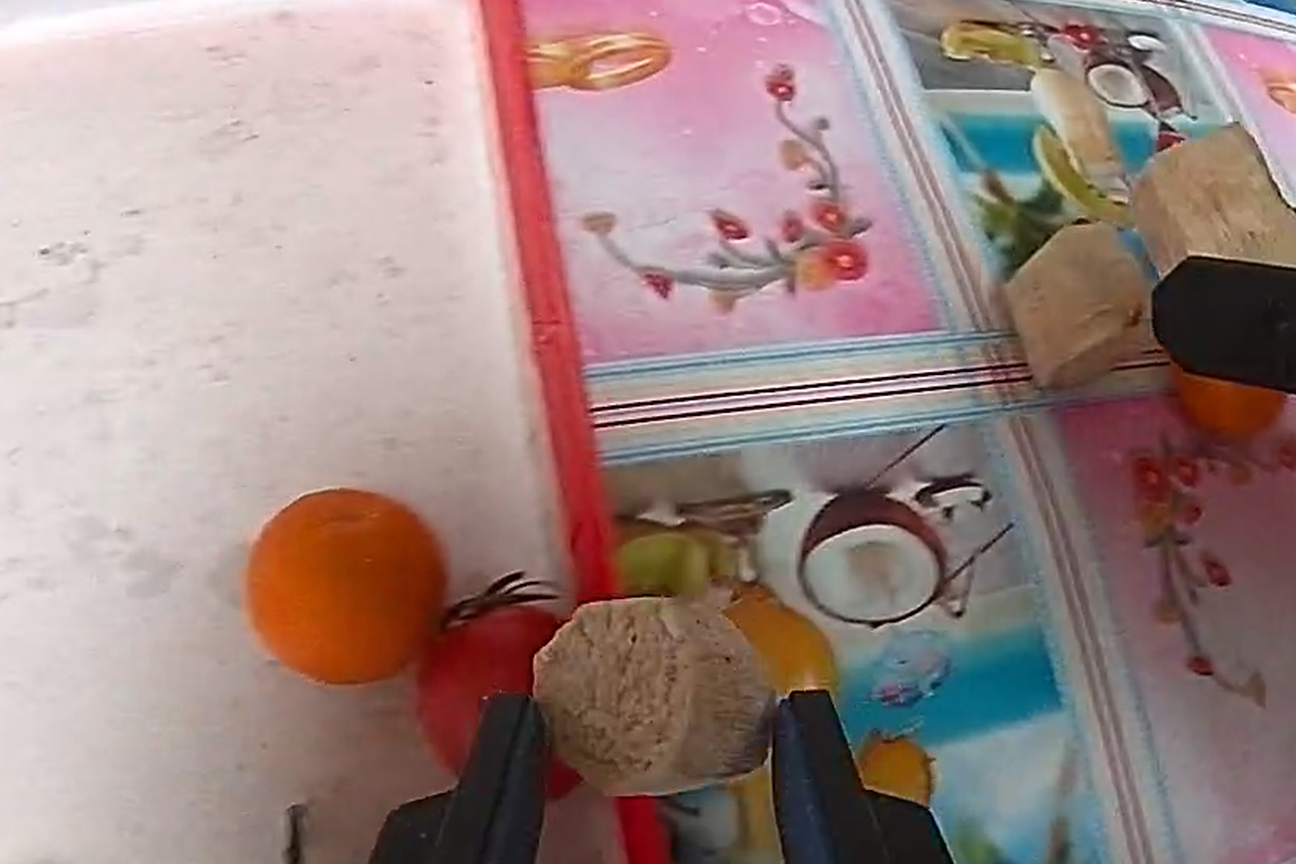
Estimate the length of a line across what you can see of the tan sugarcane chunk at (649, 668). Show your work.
Physical size ~ 2.5 cm
Edges: (639, 596), (669, 794)
Size in the image = sqrt((669 - 639)**2 + (794 - 596)**2) = 200 px
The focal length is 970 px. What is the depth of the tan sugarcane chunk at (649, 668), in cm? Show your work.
Depth = focal length * physical size / size in the image = 970 * 2.5 / 200 = 12.1 cm
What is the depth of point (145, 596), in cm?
16.8
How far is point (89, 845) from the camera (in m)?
0.147
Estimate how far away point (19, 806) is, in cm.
14.6
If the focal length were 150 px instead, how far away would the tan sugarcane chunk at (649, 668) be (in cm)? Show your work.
Depth = focal length * physical size / size in the image = 150 * 2.5 / 200 = 1.9 cm
